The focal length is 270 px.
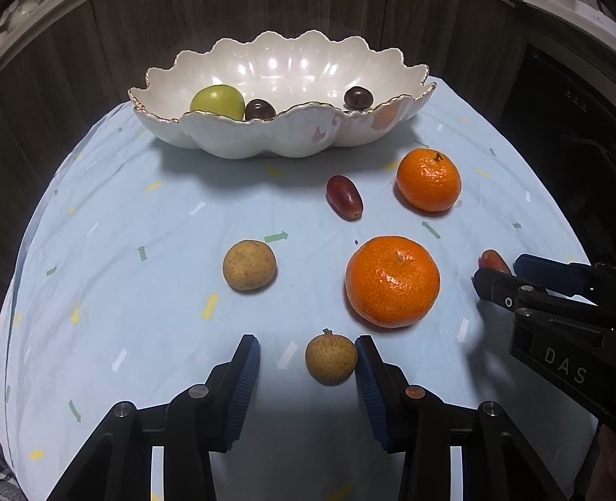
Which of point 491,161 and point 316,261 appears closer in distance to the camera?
point 316,261

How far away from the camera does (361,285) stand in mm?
113

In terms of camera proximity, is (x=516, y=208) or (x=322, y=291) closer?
(x=322, y=291)

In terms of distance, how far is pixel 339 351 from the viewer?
103 millimetres

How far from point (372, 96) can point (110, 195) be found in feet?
0.872

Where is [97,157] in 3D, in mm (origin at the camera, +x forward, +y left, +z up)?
(220, 236, 113)

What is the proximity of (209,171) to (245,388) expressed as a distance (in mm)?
167

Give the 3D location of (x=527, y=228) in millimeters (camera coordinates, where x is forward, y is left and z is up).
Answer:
(168, -184, 24)

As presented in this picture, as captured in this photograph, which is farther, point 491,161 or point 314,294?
point 491,161

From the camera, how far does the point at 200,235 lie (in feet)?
0.524

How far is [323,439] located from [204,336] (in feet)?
0.251

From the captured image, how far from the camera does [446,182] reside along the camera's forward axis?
154mm

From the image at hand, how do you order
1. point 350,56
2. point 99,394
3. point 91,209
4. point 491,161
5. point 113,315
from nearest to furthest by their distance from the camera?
point 99,394 → point 113,315 → point 91,209 → point 491,161 → point 350,56

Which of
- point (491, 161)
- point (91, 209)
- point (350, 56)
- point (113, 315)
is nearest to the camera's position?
point (113, 315)

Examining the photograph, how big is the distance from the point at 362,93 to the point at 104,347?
0.975 ft

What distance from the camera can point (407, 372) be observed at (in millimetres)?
113

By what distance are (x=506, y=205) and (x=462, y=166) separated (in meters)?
0.055

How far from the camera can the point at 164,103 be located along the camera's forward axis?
208mm

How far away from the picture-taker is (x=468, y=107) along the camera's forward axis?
0.283m

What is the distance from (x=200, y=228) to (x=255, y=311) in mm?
70

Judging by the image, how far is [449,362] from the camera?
0.115m

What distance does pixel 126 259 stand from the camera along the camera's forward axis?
0.146 m

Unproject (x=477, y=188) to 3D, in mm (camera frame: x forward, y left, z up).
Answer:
(192, -145, 56)
